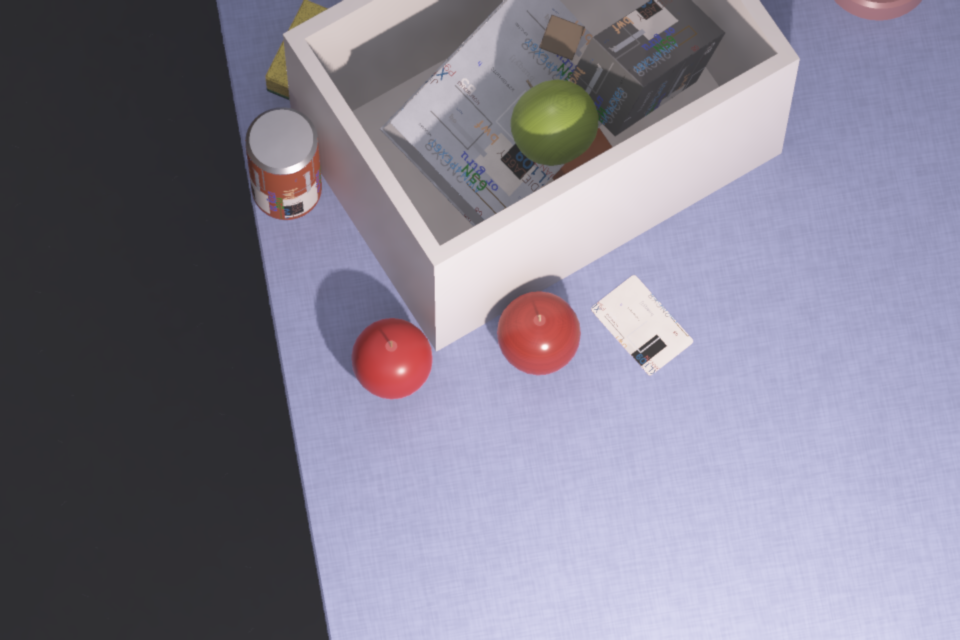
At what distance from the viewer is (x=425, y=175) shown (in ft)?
11.913

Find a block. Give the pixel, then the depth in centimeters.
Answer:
(561, 37), 363.1 centimeters

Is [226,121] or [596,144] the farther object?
[226,121]

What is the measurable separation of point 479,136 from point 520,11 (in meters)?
0.127

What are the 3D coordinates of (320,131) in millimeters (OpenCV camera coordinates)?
(-145, -172, 3665)

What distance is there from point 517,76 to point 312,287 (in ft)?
0.926

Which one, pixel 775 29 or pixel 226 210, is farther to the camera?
pixel 226 210

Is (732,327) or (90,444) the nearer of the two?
(732,327)

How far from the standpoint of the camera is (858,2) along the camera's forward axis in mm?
3802

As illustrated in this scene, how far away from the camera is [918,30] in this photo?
3.828 m

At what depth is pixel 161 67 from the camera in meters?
4.697

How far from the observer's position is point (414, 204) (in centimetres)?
376.1

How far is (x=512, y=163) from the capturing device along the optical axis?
3.634 m

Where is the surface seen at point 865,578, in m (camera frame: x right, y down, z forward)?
(0.349, 0.234, 3.641)

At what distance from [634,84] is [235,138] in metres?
1.151

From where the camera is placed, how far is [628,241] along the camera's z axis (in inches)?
147.74

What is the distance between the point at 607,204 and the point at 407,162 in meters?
0.240

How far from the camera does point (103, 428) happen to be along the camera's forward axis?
14.908ft

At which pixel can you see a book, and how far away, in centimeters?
(479, 110), 363.1 centimeters
